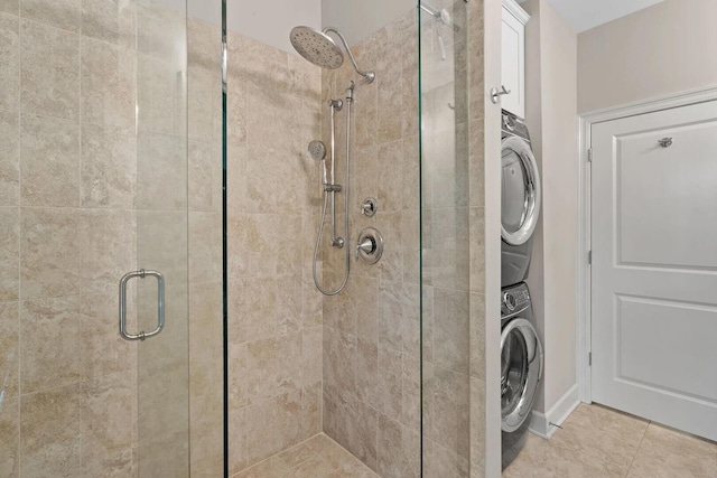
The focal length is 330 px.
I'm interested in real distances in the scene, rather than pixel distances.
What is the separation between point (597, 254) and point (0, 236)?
9.83 feet

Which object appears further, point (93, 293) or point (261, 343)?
point (261, 343)

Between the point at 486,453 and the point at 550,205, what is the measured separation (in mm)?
1443

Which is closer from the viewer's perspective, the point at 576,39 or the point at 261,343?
the point at 261,343

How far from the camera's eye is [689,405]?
1.92 metres

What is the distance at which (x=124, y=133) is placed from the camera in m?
1.19

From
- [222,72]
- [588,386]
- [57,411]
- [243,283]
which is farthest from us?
[588,386]

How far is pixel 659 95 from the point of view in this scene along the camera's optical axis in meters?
1.99

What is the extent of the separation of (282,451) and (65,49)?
1.91 metres

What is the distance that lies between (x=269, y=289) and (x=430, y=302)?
0.87 meters

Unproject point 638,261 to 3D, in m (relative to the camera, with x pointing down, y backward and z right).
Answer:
(0.14, -2.11, 1.78)

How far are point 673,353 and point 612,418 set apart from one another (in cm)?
55

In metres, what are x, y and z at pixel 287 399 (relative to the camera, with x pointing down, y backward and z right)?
(0.83, -1.72, -0.37)

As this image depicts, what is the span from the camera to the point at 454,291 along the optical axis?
1196 millimetres

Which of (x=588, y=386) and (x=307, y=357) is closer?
(x=307, y=357)

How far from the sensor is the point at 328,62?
1.39 meters

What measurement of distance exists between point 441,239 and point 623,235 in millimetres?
1775

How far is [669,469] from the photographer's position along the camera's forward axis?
5.39 ft

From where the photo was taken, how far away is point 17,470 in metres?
1.03

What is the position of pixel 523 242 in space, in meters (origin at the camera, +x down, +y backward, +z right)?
(0.02, -1.74, 0.87)

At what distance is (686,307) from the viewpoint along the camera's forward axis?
1934mm

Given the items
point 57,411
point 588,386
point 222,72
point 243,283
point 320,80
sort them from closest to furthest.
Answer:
point 222,72
point 57,411
point 243,283
point 320,80
point 588,386

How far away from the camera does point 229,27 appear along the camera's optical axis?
1518 mm
